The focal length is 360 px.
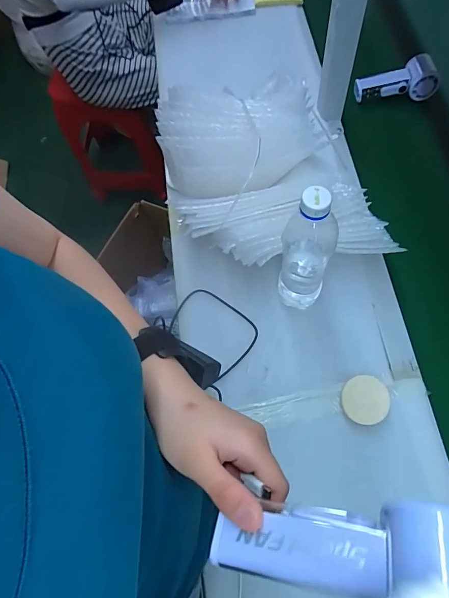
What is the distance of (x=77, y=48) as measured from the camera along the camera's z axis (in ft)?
3.619

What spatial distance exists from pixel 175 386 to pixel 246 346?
272 mm

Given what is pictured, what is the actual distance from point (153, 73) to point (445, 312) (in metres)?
1.115

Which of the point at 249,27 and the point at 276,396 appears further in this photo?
the point at 249,27

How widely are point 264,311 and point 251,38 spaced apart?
67.9 cm

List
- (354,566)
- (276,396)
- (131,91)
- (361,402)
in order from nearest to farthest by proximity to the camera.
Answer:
1. (354,566)
2. (361,402)
3. (276,396)
4. (131,91)

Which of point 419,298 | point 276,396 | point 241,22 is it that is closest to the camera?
point 276,396

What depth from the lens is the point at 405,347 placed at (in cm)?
50.5

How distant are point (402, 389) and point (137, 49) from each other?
1.237 metres

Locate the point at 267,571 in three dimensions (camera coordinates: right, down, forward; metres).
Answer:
(0.025, 0.155, 0.200)

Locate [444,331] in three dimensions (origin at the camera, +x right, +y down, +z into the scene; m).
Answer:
(0.457, 0.068, 0.700)

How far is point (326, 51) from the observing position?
0.649 meters

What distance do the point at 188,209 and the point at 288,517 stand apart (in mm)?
417

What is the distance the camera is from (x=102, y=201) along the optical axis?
189.5 cm

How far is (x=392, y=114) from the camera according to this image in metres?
0.715

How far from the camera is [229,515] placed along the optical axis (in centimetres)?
21.5

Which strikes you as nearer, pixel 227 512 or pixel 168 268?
pixel 227 512

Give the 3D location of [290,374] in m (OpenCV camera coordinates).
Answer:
(0.097, 0.110, 0.515)

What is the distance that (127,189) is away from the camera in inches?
69.21

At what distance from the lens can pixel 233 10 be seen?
82.8 centimetres

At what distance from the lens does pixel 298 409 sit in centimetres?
49.4

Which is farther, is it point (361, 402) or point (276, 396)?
point (276, 396)

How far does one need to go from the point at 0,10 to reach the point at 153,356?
2424mm
